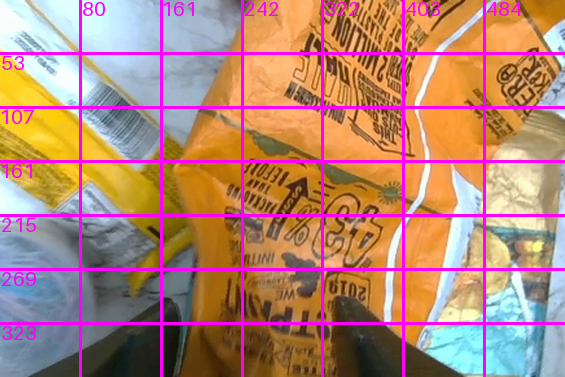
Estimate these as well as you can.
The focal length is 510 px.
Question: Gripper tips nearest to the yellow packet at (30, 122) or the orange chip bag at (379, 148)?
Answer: the orange chip bag

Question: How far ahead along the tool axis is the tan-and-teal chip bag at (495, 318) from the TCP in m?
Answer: 0.058 meters

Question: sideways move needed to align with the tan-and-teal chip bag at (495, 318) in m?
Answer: 0.121 meters to the right

